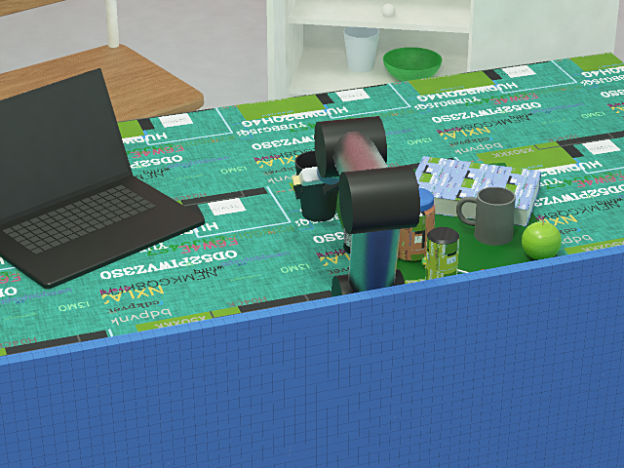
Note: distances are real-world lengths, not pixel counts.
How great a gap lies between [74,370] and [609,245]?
1.12 m

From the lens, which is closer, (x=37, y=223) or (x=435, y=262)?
(x=435, y=262)

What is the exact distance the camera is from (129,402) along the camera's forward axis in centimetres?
215.0

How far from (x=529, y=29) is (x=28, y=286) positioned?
144.4cm

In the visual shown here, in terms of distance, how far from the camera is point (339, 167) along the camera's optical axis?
2371mm

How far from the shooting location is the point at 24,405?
209.7cm

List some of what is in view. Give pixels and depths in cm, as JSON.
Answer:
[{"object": "book", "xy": [473, 179], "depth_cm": 293.6}, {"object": "mug", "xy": [491, 214], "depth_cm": 276.6}]

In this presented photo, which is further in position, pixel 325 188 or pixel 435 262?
pixel 325 188

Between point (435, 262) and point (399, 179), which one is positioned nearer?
point (399, 179)

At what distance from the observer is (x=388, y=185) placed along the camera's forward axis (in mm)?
2200

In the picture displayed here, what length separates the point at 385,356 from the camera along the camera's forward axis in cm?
225.6

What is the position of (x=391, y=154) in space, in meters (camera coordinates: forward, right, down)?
(3.106, 0.158, -0.158)

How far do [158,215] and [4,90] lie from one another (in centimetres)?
102.0

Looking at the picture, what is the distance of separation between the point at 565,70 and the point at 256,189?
866 mm

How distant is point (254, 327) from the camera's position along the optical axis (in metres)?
2.16

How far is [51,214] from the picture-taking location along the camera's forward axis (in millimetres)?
2870

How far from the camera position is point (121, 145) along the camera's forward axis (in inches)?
117.78

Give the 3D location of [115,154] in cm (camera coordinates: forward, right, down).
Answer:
(298.3, -37.6, -15.2)
